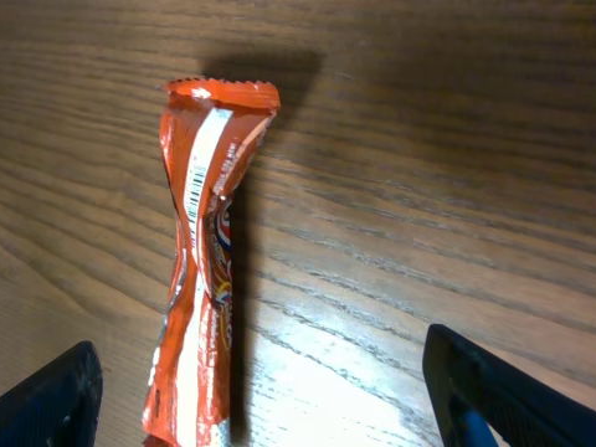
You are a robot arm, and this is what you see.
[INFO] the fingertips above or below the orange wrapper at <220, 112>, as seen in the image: below
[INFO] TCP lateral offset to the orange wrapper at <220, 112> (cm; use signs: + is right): -1
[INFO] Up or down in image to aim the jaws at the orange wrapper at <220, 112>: up
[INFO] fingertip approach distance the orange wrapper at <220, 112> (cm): 7
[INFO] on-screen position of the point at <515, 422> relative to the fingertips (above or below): below
